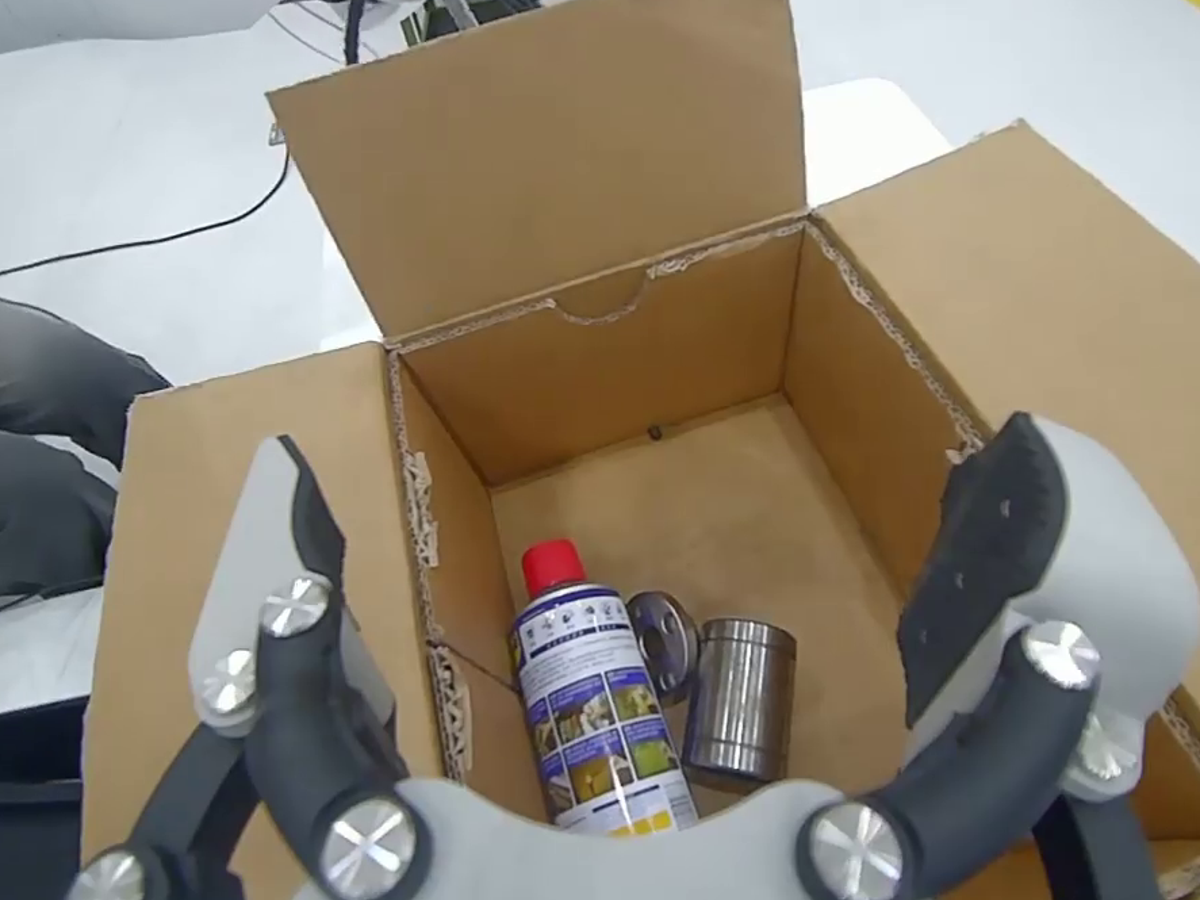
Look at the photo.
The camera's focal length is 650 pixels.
The cylinder at [739, 701], length end to end? Report lengths in centimeters. -> 7.8
Looking at the picture, what's the actual width of the cylinder at [739, 701]? Report lengths in centimeters. -> 4.9
So how far away from us is the can at [601, 736] in this picture? Report lengths in centimeters. -> 29.5
